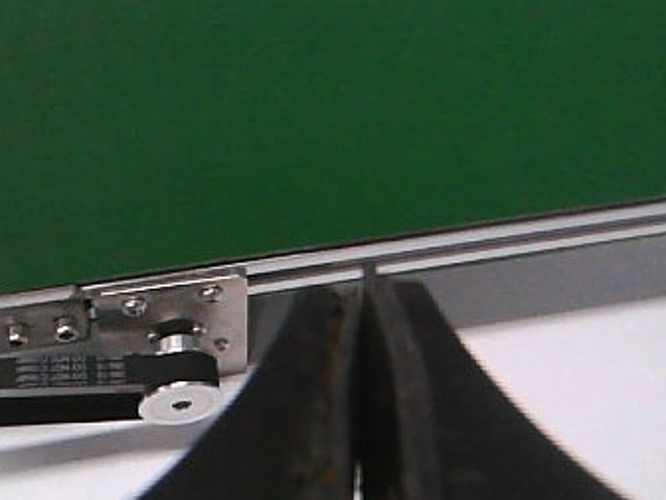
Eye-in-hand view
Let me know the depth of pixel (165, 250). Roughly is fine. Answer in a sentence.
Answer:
I'd estimate 32 centimeters.
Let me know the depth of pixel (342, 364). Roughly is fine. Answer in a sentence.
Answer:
I'd estimate 10 centimeters.
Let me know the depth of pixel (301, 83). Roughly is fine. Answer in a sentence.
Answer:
I'd estimate 36 centimeters.
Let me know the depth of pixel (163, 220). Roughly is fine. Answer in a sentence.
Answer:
I'd estimate 33 centimeters.
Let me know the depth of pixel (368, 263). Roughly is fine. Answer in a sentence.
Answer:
I'd estimate 33 centimeters.
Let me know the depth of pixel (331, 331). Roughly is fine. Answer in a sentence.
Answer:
I'd estimate 10 centimeters.
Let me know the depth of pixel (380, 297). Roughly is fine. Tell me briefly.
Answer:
Roughly 11 centimeters from the viewpoint.
